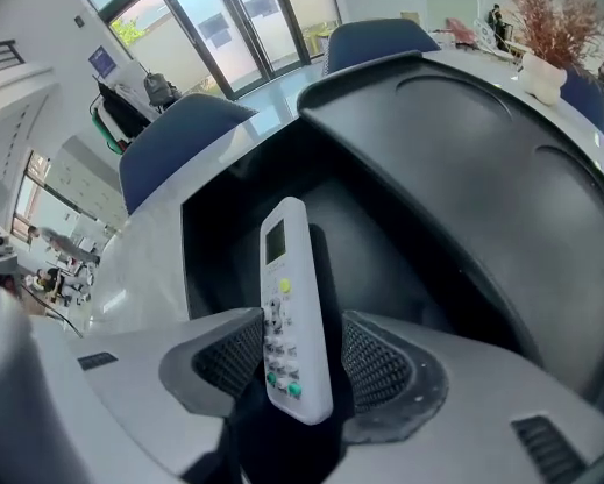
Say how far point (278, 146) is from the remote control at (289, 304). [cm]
About 11.4 cm.

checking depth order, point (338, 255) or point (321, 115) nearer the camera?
Point (321, 115).

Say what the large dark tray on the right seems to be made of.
It seems to be made of smooth black plastic.

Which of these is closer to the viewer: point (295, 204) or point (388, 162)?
Point (388, 162).

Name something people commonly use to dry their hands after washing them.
A towel

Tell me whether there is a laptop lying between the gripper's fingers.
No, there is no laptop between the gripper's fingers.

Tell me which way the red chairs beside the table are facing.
The chairs beside the table are blue, not red, and they face the table.

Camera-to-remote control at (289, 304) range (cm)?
About 10.2 cm.

